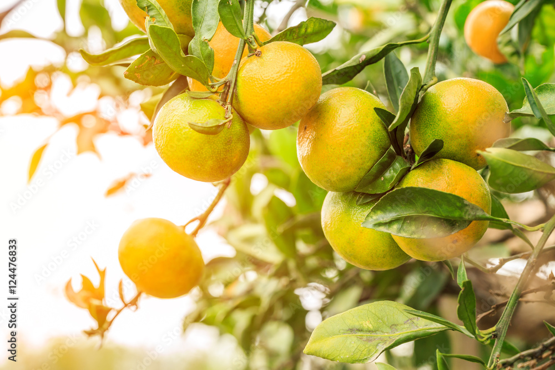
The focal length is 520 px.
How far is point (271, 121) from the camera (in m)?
0.303
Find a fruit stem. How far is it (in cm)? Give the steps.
Position in the image: (210, 208)
Edge pixels: (191, 234), (231, 178)
Size in the image = √((231 - 191)² + (234 - 178)²) = 69 px
Real size ≈ 5.5 cm
Distance = focal length × real size / size in the image = 520 × 5.5 / 69 = 41.4 cm
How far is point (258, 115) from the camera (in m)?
0.302
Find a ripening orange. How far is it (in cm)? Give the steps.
Position in the image: (277, 85)
Edge pixels: (244, 118), (309, 52)
Size in the image = √((309 - 244)² + (118 - 52)²) = 93 px
Real size ≈ 5.4 cm
Distance = focal length × real size / size in the image = 520 × 5.4 / 93 = 30.2 cm
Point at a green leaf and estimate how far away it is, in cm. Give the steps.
Position in the image: (367, 332)
Edge pixels: (306, 345), (445, 326)
Size in the image = √((445 - 306)² + (345 - 326)²) = 140 px
Real size ≈ 9.0 cm
Distance = focal length × real size / size in the image = 520 × 9.0 / 140 = 33.4 cm
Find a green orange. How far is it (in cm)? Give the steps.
Position in the image: (341, 138)
Edge pixels: (321, 187), (361, 90)
Size in the image = √((361 - 321)² + (187 - 90)²) = 105 px
Real size ≈ 6.5 cm
Distance = focal length × real size / size in the image = 520 × 6.5 / 105 = 32.2 cm
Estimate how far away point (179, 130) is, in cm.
29.3
